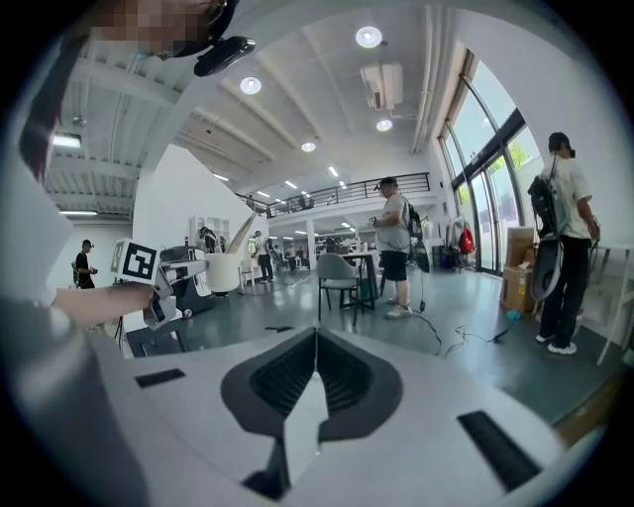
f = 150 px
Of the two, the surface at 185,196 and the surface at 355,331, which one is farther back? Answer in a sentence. The surface at 185,196, it's more distant.
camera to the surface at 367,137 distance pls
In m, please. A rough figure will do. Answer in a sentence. I'd say 5.5 meters.
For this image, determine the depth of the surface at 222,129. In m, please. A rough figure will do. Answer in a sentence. The camera is 4.2 meters from the surface at 222,129.
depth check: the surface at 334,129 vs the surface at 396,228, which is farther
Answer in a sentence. I think the surface at 334,129.
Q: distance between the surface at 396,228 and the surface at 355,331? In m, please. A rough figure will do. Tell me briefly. Around 1.2 meters, point to point.
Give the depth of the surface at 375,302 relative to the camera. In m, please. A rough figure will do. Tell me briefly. 2.1 meters.
